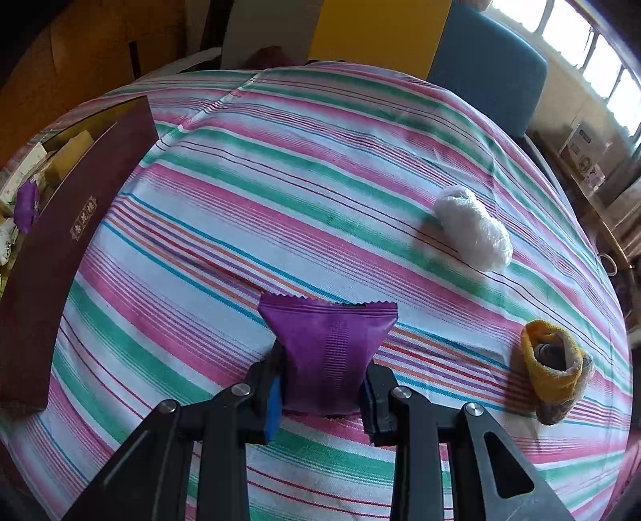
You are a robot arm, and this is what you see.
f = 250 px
> farther from camera: point 524,328 or point 161,146?
[A] point 524,328
[B] point 161,146
B
> Depth comparison between point 400,130 and point 193,375: which is farther?
[A] point 400,130
[B] point 193,375
A
> At what distance from the camera does point 220,305 appear?
[A] 12.1 cm
[B] 7.7 cm
A
> What is the direct line distance between point 161,146 and point 193,375?
[A] 22.0 cm
[B] 34.7 cm
A
